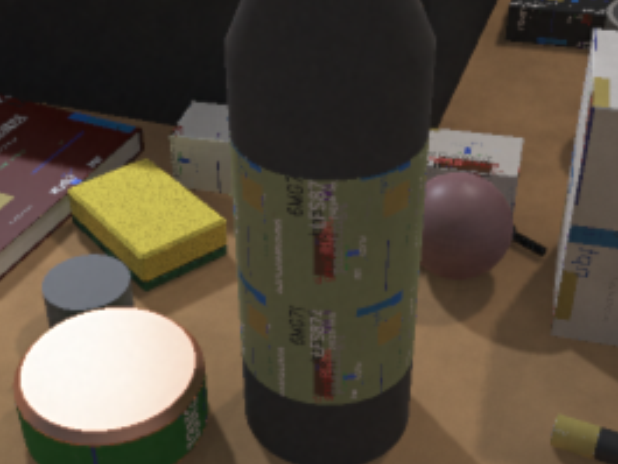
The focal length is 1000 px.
Input: Camera-to-point (332, 376) range, in centimeters? Roughly is fine.
Output: 41
Input: Looking at this photo, what's the depth of point (448, 94), in centimeters? Roughly is fine.
Output: 69
Input: Need to know the nearer one: point (467, 448) or point (257, 101).
Output: point (257, 101)
Input: Which one's nearer, point (176, 299) or point (271, 390)?
Output: point (271, 390)
Input: distance camera the ball at (465, 227)
Report lengths in centimeters. Roughly is fine.
Output: 51
Input: Along the viewing direction, how far away is point (406, 294), in centimeters? Roughly is fine.
Output: 40
Input: Can you measure point (467, 448) to the ball at (465, 227), in centimeters? Roughly is fine.
Output: 11
